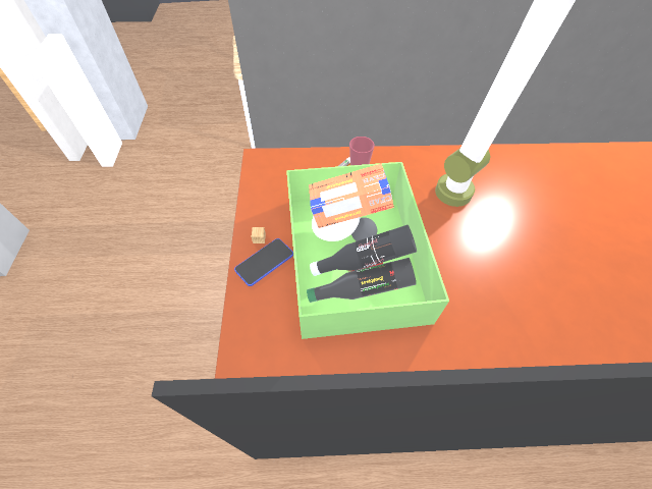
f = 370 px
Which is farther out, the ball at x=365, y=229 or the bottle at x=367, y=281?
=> the ball
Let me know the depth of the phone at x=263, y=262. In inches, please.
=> approximately 35.9 inches
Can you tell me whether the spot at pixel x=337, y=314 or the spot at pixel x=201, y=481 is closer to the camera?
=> the spot at pixel x=337, y=314
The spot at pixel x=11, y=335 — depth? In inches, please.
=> approximately 59.6 inches
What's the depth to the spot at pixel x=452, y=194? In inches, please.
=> approximately 39.9 inches
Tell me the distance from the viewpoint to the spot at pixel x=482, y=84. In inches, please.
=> approximately 50.5 inches
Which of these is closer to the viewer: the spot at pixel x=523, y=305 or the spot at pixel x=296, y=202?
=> the spot at pixel x=523, y=305
